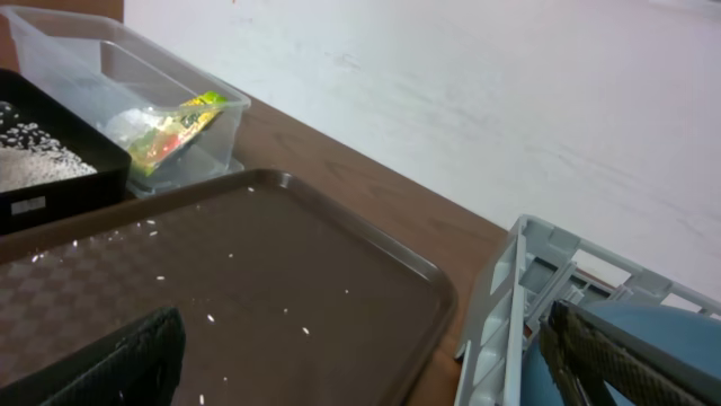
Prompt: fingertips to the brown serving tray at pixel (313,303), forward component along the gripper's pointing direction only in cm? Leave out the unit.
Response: 18.8

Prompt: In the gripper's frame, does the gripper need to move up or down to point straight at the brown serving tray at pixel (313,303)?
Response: down

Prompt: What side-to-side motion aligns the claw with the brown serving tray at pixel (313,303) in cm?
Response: left 4.0

